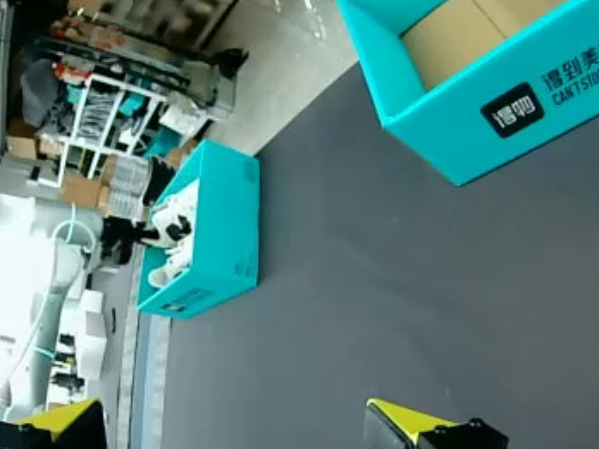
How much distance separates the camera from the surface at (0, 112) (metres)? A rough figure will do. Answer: about 3.36 m
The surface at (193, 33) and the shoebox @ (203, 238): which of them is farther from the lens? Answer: the surface at (193, 33)
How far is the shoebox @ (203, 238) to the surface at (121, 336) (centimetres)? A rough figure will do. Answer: about 124 cm
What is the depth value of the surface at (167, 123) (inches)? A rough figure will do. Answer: about 140 in
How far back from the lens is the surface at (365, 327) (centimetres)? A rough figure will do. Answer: about 44 cm
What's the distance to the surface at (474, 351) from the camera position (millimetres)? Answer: about 318 mm
